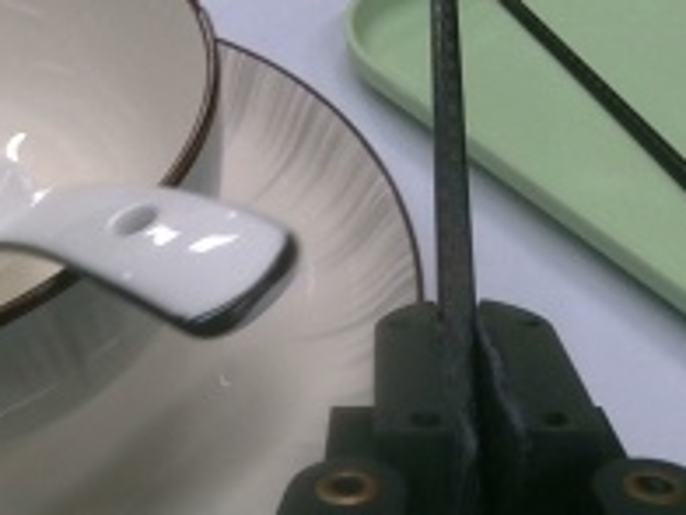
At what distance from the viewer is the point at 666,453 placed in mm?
169

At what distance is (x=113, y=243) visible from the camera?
93mm

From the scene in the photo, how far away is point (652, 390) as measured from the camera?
18.0 cm

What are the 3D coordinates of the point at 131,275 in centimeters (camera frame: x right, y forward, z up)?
(-2.4, 8.7, -0.2)

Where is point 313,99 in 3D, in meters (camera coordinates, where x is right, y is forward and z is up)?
(-0.007, 0.192, 0.038)

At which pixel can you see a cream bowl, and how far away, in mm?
(148,19), 150 mm

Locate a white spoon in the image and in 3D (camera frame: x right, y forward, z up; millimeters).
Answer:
(64, 229), at (-35, 99, 3)

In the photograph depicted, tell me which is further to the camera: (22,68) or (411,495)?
(22,68)

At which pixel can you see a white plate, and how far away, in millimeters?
[334, 197], 185 millimeters

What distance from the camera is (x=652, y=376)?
0.598ft

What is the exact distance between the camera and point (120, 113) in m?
0.155

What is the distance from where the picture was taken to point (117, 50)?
15.5 cm

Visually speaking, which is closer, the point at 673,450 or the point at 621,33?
the point at 673,450

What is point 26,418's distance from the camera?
11.5cm

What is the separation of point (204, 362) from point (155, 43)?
6.8 cm

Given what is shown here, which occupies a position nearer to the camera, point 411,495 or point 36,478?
point 411,495

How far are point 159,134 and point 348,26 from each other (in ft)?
0.378

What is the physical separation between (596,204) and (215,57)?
0.416ft

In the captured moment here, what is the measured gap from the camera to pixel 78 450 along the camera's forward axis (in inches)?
6.23

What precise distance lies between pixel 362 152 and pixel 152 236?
9.6cm

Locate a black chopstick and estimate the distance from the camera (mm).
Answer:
(449, 110), 125 mm
